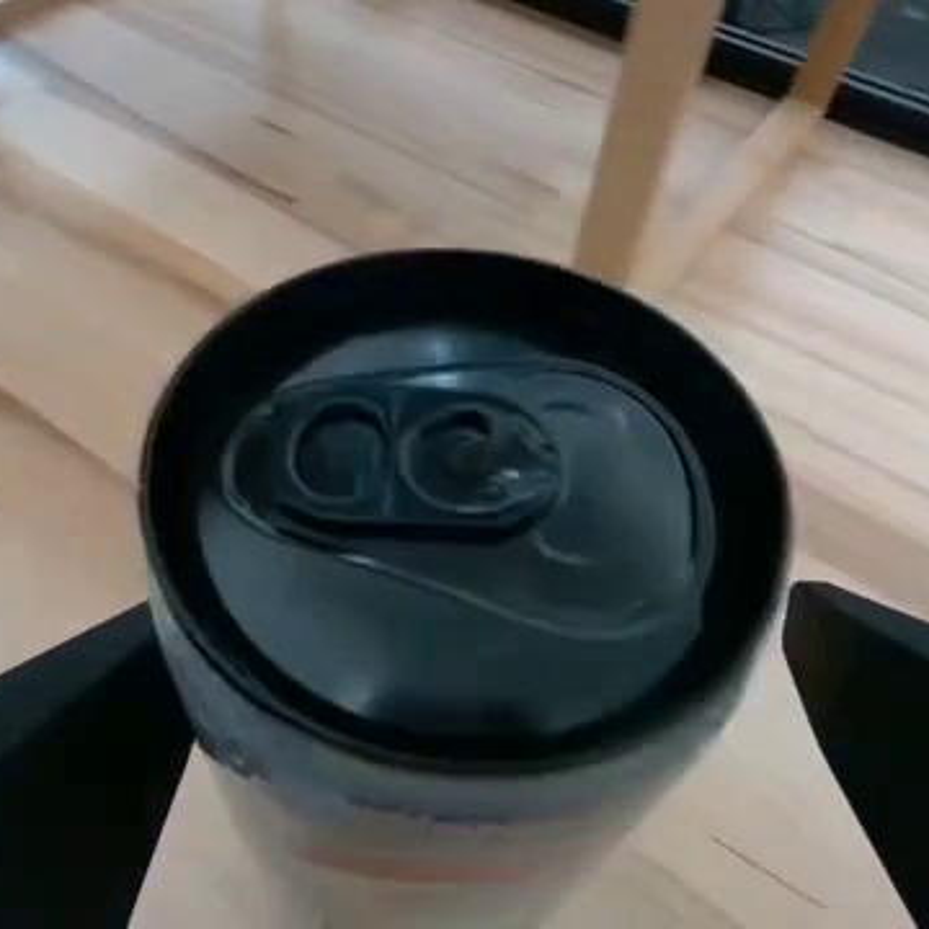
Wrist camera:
my fingertips and the can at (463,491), less than 5 centimetres apart? (yes/no) yes
